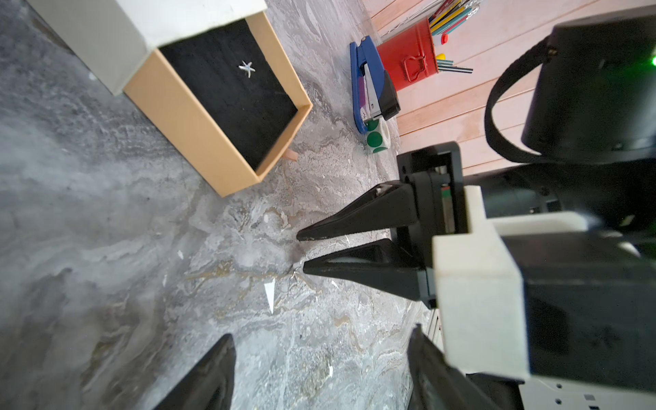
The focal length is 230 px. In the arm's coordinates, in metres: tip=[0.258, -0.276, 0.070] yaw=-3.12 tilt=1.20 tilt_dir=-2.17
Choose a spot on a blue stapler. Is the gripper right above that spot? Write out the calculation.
Blue stapler: pixel (374, 91)
Where the gripper would land: (322, 339)
Offset right in the picture ≈ 0.163 m
Offset up in the picture ≈ 0.289 m
Picture right, in the arm's axes = (cos(yaw), sin(yaw)) = (cos(-3.12), sin(-3.12)) = (-1.000, -0.022)
Picture up, in the arm's axes = (-sin(yaw), cos(yaw)) = (0.022, -1.000)
Move = offset right * picture right + offset up * picture up = 0.163 * (-1.000, -0.022) + 0.289 * (0.022, -1.000) = (-0.157, -0.293) m
New position = tip + move = (0.258, -0.276) + (-0.157, -0.293) = (0.101, -0.569) m
Distance to move = sqrt((-0.157)^2 + (-0.293)^2) = 0.332 m
Lined up (within 0.02 m)? 0.332 >= 0.02, so no
